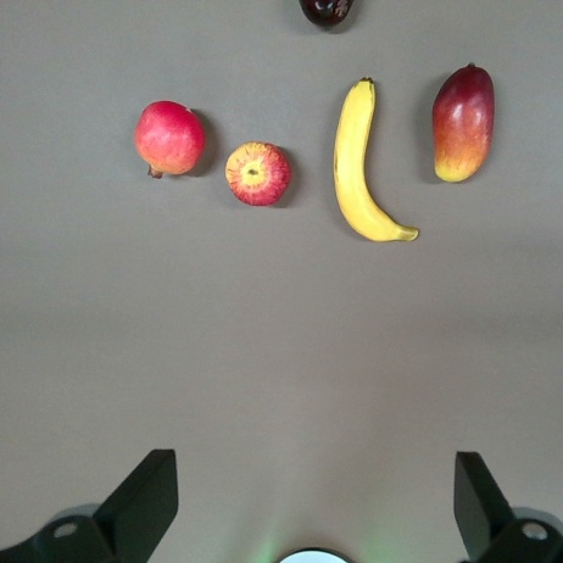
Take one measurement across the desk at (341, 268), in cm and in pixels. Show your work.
Actual span ≈ 71.1 cm
Edge pixels: (341, 31), (341, 550)
Apparent span = 550 − 31 = 519 px
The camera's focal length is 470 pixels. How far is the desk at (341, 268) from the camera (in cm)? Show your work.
Distance from the camera = focal length × actual span ÷ apparent span = 470 × 71.1 ÷ 519 = 64.4 cm
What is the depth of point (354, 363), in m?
0.639
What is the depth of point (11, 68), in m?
0.574
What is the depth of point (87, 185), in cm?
60.3
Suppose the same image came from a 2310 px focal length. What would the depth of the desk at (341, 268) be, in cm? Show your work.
Distance from the camera = focal length × actual span ÷ apparent span = 2310 × 71.1 ÷ 519 = 316.5 cm
